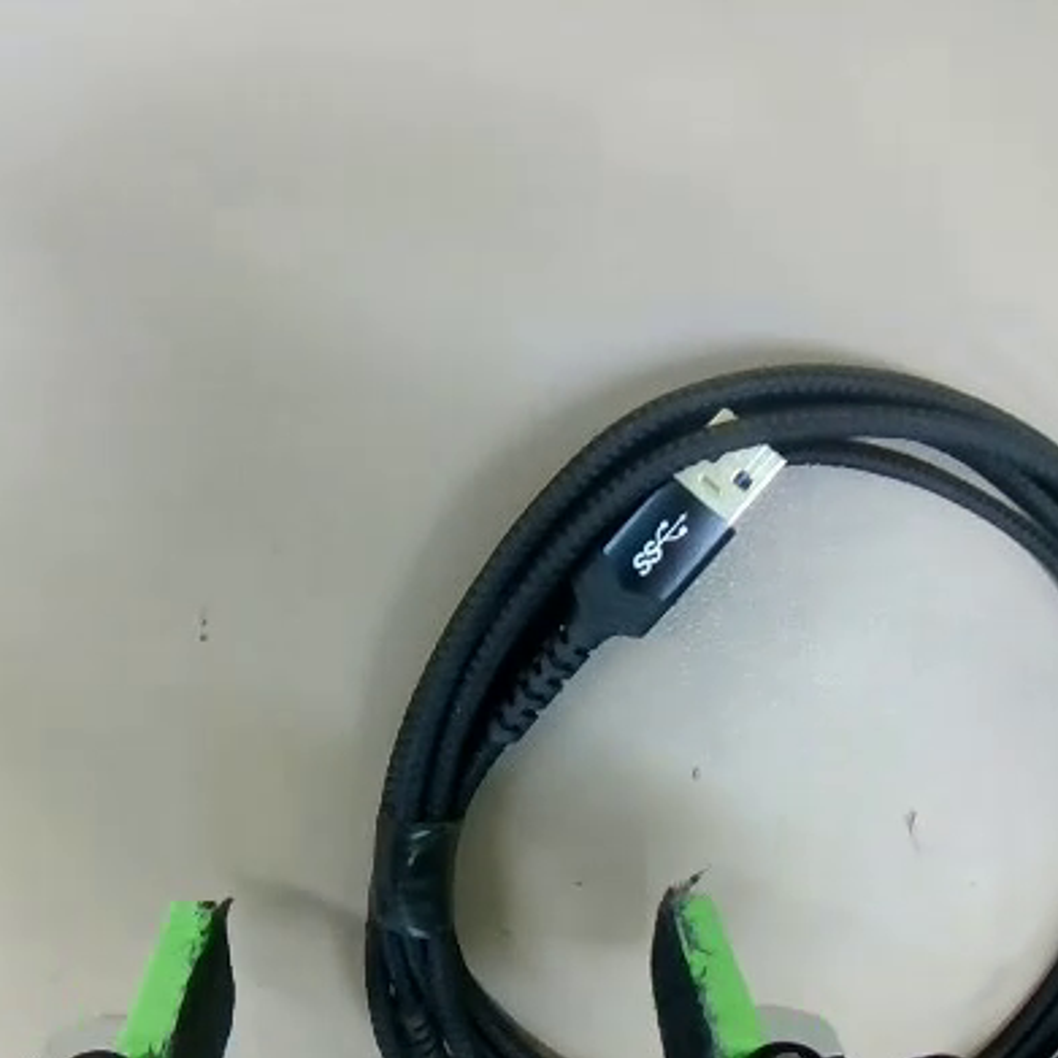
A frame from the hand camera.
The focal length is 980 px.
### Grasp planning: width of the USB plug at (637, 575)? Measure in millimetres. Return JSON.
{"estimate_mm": 12}

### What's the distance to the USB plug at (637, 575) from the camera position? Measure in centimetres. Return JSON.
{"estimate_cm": 13.4}

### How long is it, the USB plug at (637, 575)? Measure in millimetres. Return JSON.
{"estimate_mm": 38}

